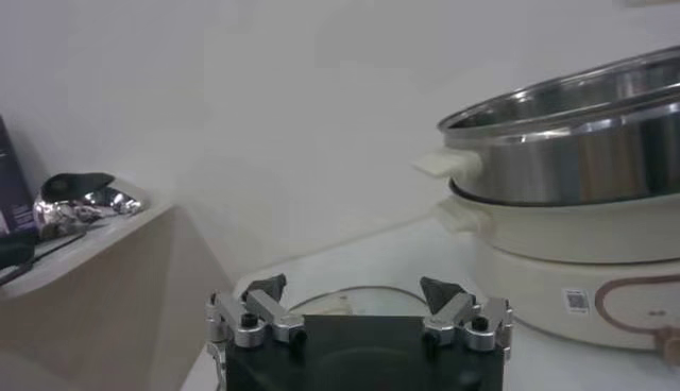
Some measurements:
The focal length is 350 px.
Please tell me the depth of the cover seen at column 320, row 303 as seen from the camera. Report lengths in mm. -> 543mm.
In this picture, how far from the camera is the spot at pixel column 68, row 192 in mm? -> 631mm.
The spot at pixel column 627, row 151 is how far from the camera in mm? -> 238mm.
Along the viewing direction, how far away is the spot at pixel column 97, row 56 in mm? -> 646mm.
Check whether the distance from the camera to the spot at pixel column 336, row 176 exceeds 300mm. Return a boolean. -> True
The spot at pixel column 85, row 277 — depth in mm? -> 764mm.
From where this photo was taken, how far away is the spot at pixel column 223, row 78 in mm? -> 662mm.
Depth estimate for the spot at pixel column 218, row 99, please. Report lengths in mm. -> 672mm.
